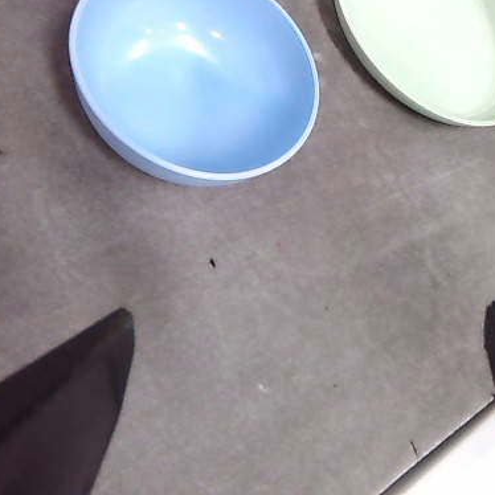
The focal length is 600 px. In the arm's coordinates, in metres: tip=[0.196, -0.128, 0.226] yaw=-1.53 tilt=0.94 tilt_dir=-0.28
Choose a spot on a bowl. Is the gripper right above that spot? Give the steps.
Bowl: at (192, 68)
Spot straight below the gripper: (140, 437)
Error right in the image ≈ -0.001 m
Error up in the image ≈ 0.210 m
Image right, in the arm's axes = (cos(yaw), sin(yaw)) = (cos(-1.53), sin(-1.53)) = (0.041, -0.999)
Image up, in the arm's axes = (-sin(yaw), cos(yaw)) = (0.999, 0.041)
Move = error right × image right + error up × image up = -0.001 × (0.041, -0.999) + 0.210 × (0.999, 0.041) = (0.210, 0.010) m
Goal = tip + move = (0.196, -0.128) + (0.210, 0.010) = (0.406, -0.118) m
Distance to move = √(0.210² + 0.010²) = 0.210 m
Lined up (within 0.02 m)? 0.210 ≥ 0.02, so no
